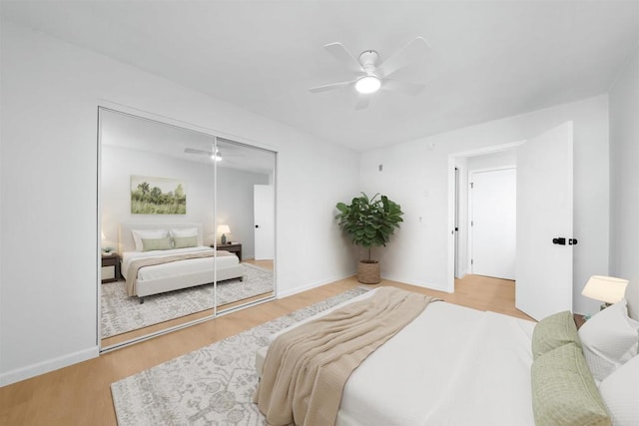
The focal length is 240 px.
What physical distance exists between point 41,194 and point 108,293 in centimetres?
100

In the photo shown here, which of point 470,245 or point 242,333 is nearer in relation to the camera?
point 242,333

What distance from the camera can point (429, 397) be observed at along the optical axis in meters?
1.05

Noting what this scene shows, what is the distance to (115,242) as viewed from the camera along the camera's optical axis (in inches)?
90.5

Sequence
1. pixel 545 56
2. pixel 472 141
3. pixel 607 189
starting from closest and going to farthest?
pixel 545 56
pixel 607 189
pixel 472 141

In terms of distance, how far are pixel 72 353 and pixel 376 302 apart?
8.35ft

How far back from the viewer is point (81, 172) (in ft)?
6.73

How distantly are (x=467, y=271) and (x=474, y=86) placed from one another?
3.86 meters

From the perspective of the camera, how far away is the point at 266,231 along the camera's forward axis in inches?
139

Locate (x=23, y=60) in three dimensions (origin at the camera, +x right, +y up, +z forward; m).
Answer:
(-2.22, 1.14, 1.83)

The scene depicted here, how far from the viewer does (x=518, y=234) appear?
3.25 metres

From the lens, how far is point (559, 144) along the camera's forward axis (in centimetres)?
257

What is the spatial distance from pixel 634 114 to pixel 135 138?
4.52 m

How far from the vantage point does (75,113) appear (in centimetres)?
203

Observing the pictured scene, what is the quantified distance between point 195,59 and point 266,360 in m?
2.53

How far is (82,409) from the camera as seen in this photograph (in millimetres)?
1554

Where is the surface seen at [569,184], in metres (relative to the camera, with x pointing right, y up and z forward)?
(2.52, 0.29, 2.46)

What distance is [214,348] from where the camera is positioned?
88.3 inches

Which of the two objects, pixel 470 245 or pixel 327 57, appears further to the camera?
pixel 470 245

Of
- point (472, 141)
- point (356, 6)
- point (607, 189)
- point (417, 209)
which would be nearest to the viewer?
point (356, 6)

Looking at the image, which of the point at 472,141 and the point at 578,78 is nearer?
the point at 578,78

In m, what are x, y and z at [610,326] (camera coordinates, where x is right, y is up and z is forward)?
(1.31, -0.51, 1.10)

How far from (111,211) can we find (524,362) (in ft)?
10.7
